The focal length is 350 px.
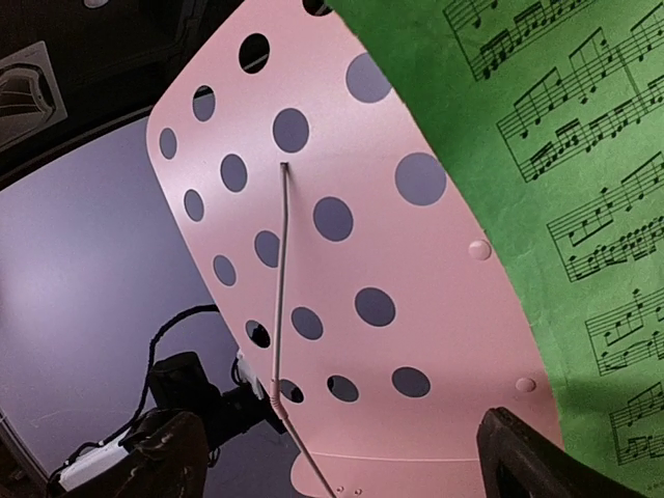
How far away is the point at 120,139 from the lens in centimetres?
62.2

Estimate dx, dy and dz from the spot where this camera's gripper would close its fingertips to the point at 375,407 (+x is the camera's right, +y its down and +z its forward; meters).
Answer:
(0.019, 0.032, 0.084)

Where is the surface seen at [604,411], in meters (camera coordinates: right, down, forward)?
(0.101, 0.062, 0.096)

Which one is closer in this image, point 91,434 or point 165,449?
point 165,449

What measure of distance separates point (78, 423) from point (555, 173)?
31.93 inches

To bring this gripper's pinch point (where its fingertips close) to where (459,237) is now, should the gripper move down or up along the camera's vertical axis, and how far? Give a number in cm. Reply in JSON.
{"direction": "up", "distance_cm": 5.8}

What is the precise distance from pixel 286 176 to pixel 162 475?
125 millimetres

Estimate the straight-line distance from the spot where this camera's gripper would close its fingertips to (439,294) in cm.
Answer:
6.8

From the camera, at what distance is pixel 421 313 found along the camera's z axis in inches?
5.60

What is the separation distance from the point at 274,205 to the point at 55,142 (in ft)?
9.73

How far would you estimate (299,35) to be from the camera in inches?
4.99

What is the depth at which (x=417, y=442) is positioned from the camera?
0.556ft

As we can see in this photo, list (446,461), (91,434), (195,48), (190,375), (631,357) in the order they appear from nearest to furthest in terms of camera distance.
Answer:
(631,357), (446,461), (190,375), (91,434), (195,48)

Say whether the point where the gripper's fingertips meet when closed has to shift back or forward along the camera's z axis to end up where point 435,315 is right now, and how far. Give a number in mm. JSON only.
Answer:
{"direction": "forward", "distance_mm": 47}

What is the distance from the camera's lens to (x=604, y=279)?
96mm

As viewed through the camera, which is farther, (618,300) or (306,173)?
(306,173)

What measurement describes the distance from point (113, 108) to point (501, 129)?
3.05 metres

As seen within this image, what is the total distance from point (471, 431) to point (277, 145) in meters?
0.16

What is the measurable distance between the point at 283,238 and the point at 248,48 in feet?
0.29

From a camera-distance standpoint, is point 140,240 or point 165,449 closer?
point 165,449

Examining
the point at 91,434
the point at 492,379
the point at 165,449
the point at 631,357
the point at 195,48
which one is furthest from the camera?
the point at 195,48

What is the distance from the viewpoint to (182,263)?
670 mm

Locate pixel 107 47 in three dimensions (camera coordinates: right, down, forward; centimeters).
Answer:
(-183.9, -159.9, 209.3)

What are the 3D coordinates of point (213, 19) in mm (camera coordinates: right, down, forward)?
(-1013, -1863, 2351)

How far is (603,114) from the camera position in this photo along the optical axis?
0.262 feet

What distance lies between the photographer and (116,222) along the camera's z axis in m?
0.61

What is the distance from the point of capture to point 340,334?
0.17 meters
